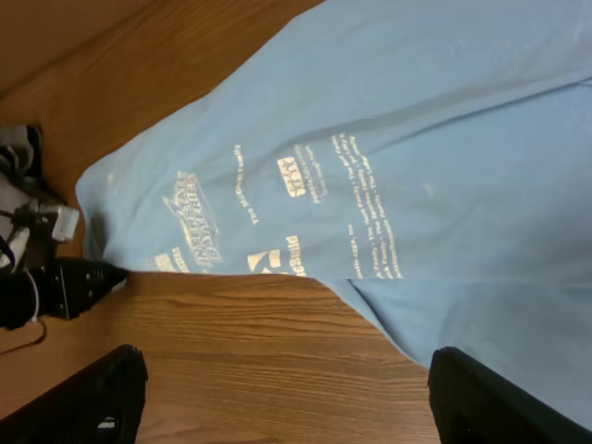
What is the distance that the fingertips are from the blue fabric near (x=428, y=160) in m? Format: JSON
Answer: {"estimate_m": 0.292}
